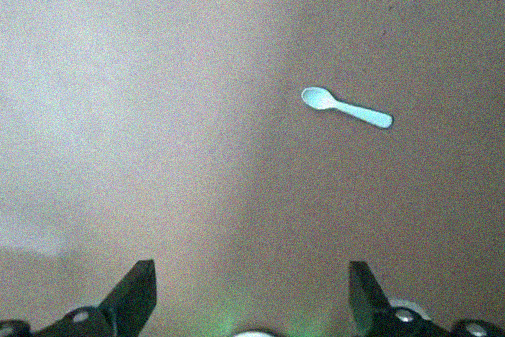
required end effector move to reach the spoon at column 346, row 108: 13cm to the right; 8cm up; 39cm forward
